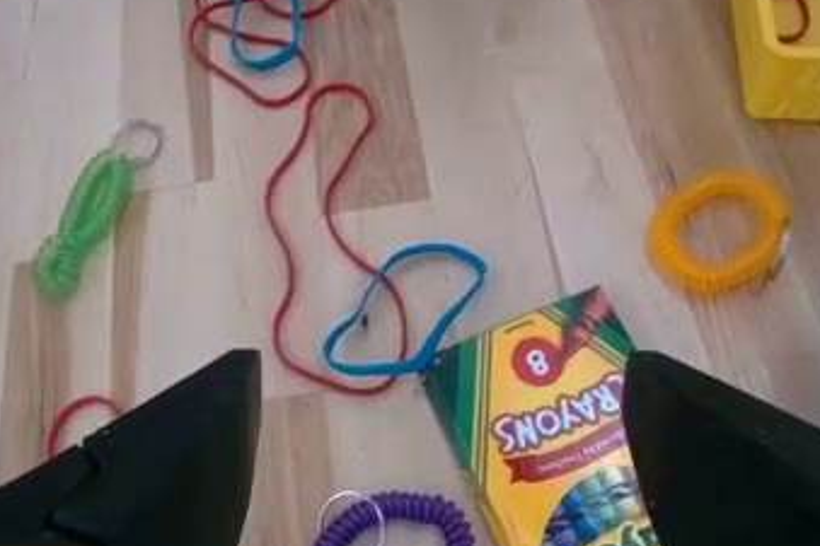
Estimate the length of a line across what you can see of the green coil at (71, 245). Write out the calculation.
Physical span ≈ 6.9 cm
Edges: (43, 297), (122, 156)
Apparent span = √((122 − 43)² + (297 − 156)²) = 162 px
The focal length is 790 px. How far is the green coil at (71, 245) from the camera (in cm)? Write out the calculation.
Distance from the camera = focal length × physical span ÷ apparent span = 790 × 6.9 ÷ 162 = 33.6 cm
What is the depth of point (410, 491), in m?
0.272
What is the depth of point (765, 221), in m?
0.299
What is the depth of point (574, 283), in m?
0.303
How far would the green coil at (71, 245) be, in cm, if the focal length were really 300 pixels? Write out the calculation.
Distance from the camera = focal length × physical span ÷ apparent span = 300 × 6.9 ÷ 162 = 12.8 cm
